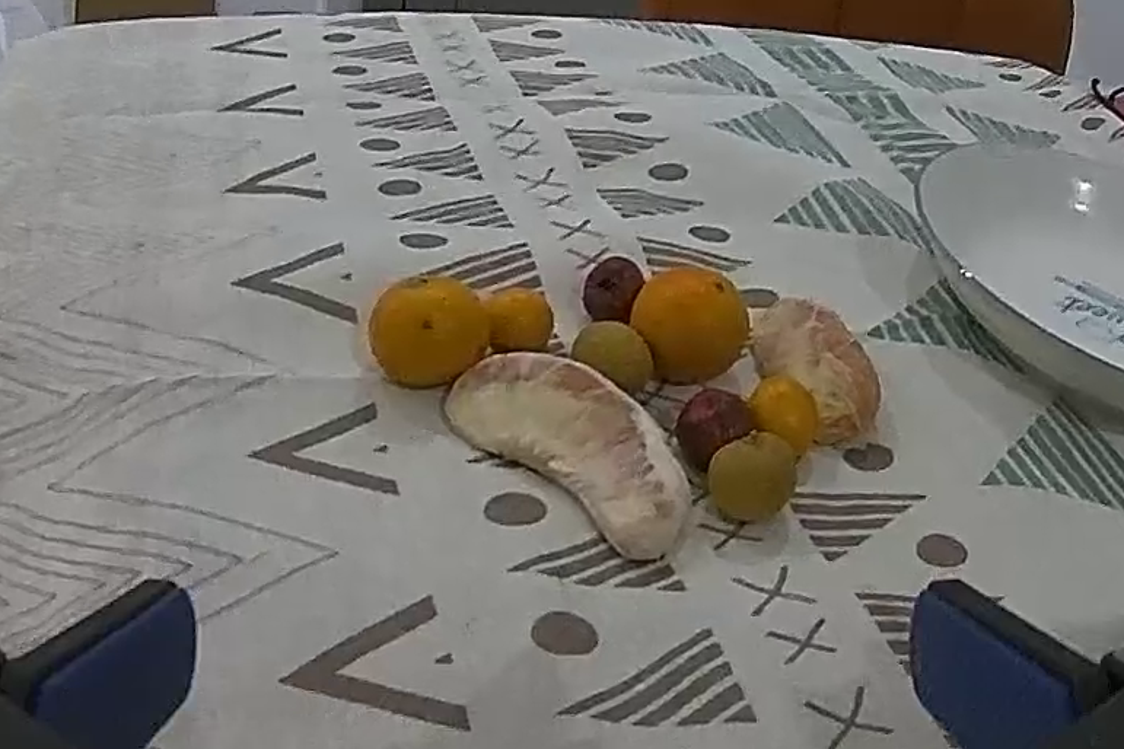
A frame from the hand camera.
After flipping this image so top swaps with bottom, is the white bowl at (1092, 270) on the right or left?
right
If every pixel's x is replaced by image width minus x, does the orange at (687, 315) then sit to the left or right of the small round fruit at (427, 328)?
left
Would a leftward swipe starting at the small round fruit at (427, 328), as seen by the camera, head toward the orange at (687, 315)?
no
